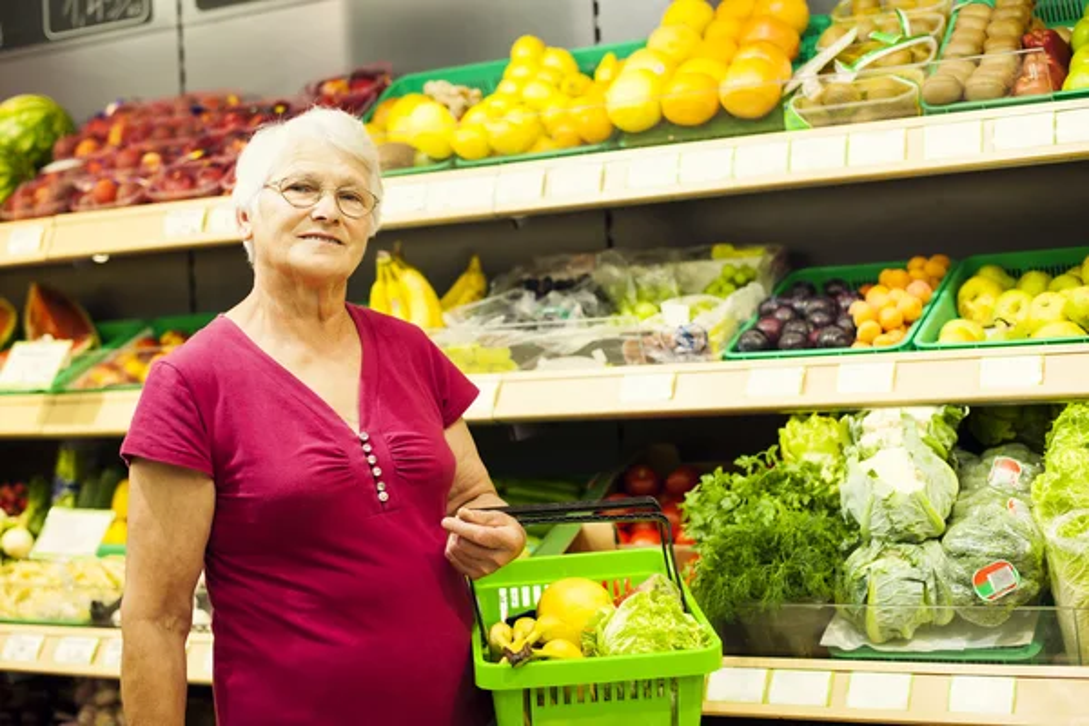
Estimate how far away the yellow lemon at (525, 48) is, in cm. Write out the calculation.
Edges: (510, 52), (545, 46)
True size ≈ 10.2 cm
Apparent size = √((545 - 510)² + (52 - 46)²) = 36 px
Focal length ≈ 1200 px
Distance from the camera = focal length × true size / apparent size = 1200 × 10.2 / 36 = 340.0 cm
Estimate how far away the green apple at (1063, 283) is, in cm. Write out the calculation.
Edges: (1048, 287), (1080, 279)
True size ≈ 7.5 cm
Apparent size = √((1080 - 1048)² + (287 - 279)²) = 33 px
Distance from the camera = focal length × true size / apparent size = 1200 × 7.5 / 33 = 272.7 cm
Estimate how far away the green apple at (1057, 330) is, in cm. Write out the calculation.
Edges: (1032, 333), (1088, 332)
True size ≈ 11.9 cm
Apparent size = √((1088 - 1032)² + (333 - 332)²) = 56 px
Distance from the camera = focal length × true size / apparent size = 1200 × 11.9 / 56 = 255.0 cm
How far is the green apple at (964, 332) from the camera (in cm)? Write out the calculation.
Edges: (937, 337), (985, 334)
True size ≈ 10.5 cm
Apparent size = √((985 - 937)² + (337 - 334)²) = 48 px
Distance from the camera = focal length × true size / apparent size = 1200 × 10.5 / 48 = 262.5 cm
